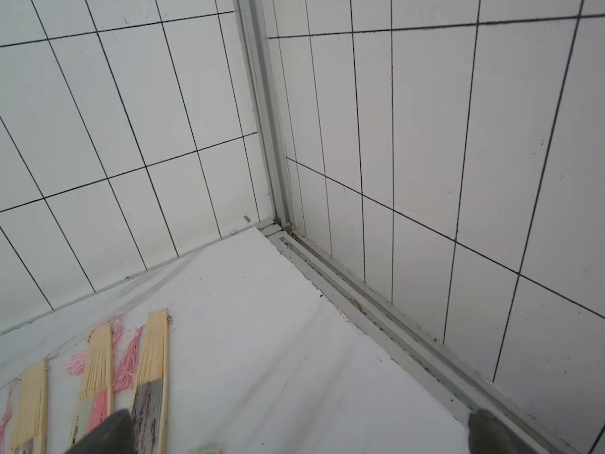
what depth is point (493,295) at
=> 29.5 cm
Depth of point (550,25) from the viewer?
=> 20.0 cm
Depth of point (253,210) minus depth of point (147,26)?
=> 15.7 cm
is point (591,99) behind point (359,16) depth-wise
=> no
